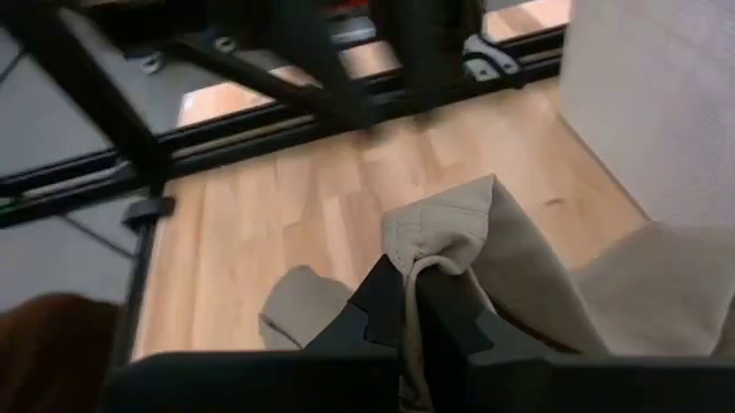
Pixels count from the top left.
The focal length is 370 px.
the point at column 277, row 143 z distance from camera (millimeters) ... 445
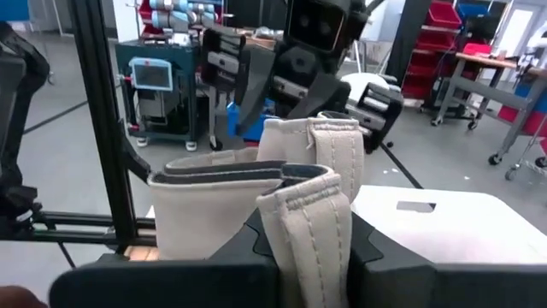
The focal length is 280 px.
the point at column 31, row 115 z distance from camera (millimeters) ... 2908
